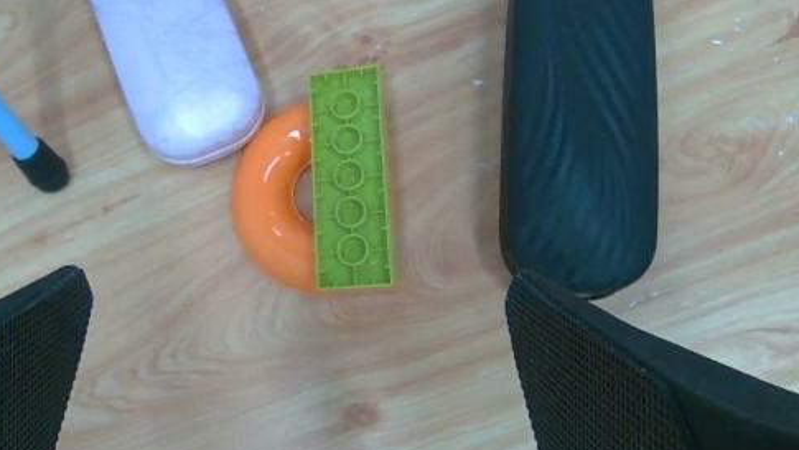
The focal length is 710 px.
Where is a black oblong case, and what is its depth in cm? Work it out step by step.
Location: (579, 178)
Edges: (503, 112), (656, 112)
Size in pixels = 656 − 503 = 153 px
Physical size ≈ 6.0 cm
Depth = focal length × physical size ÷ size in pixels = 710 × 6.0 ÷ 153 = 27.8 cm
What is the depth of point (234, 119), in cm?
32.5
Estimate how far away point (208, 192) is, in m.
0.348
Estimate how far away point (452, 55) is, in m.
0.341
